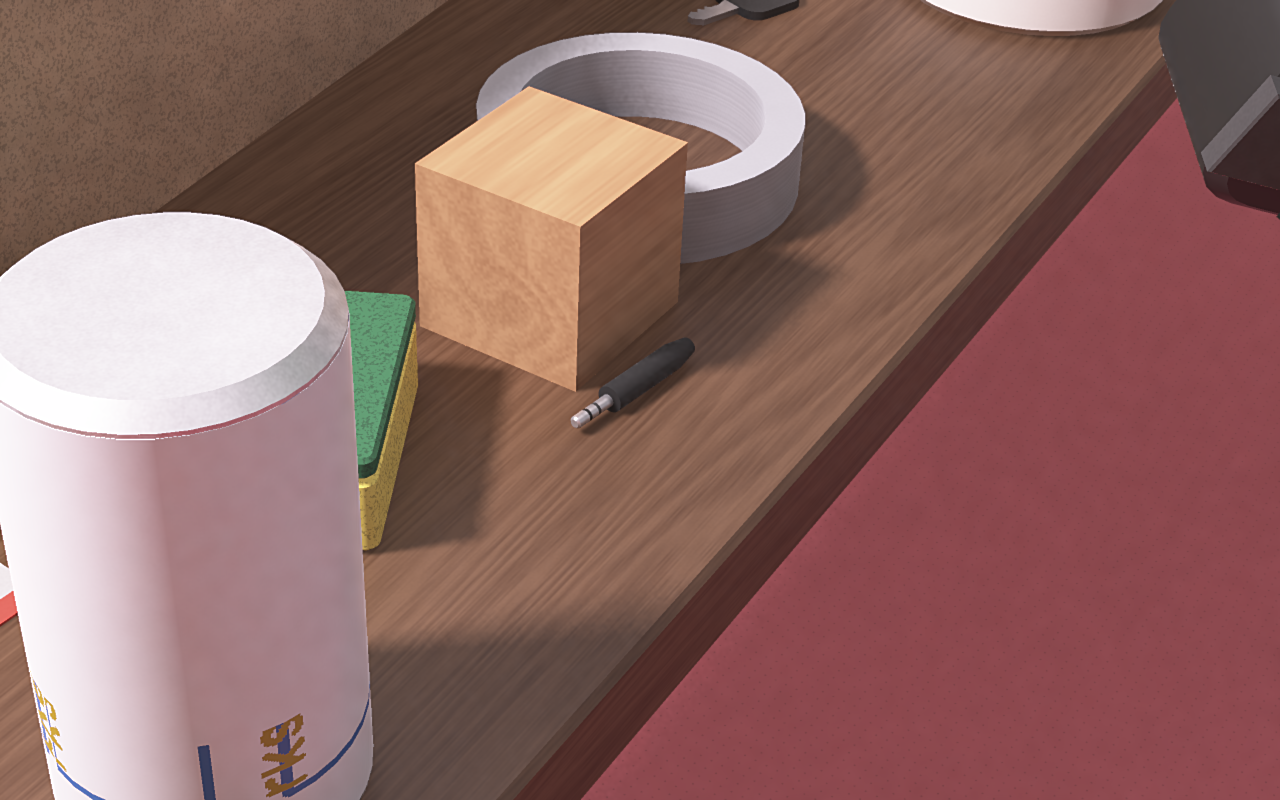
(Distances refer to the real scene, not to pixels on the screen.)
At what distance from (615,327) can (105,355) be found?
0.731 ft

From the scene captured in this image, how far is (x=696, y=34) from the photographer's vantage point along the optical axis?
71.1 centimetres

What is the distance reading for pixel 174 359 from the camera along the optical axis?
34.4 cm

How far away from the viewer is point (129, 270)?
1.197 ft

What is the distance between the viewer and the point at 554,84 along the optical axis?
64.4 cm

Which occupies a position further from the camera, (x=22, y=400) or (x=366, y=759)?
(x=366, y=759)

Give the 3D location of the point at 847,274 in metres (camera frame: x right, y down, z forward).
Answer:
(0.061, -0.037, 0.595)

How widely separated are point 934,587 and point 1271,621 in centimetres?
27.9

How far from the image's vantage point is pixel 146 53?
1.899 feet

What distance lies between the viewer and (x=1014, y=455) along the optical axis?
1850 mm

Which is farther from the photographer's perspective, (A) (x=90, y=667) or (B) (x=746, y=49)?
(B) (x=746, y=49)

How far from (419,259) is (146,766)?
0.664ft

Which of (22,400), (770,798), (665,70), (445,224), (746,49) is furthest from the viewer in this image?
(770,798)

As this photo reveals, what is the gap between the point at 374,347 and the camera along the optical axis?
50.7cm

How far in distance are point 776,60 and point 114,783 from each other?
1.287 feet

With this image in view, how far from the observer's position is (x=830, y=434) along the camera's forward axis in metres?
0.54

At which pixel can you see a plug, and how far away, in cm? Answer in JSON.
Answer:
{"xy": [637, 380], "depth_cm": 53.8}

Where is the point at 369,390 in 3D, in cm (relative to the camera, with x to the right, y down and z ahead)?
(-6.5, -0.2, 49.3)
